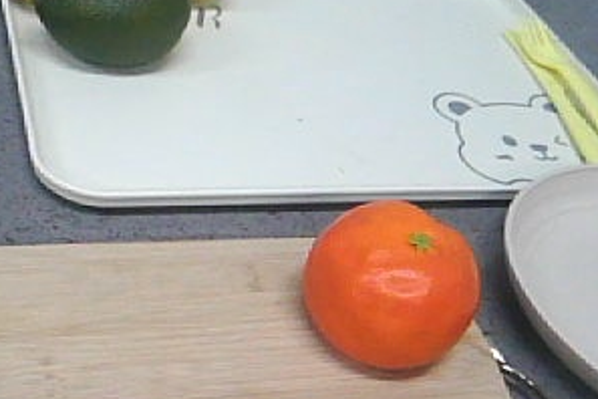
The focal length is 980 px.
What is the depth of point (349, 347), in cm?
39.9
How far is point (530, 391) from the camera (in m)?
0.440
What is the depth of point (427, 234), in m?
0.400
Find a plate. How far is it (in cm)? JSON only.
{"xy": [339, 79], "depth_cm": 61.1}
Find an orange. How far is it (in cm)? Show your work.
Pixel: (391, 275)
Edges: (314, 241), (464, 329)
Size in pixels = √((464 − 314)² + (329 − 241)²) = 174 px
True size ≈ 6.9 cm
Depth = focal length × true size ÷ size in pixels = 980 × 6.9 ÷ 174 = 38.9 cm
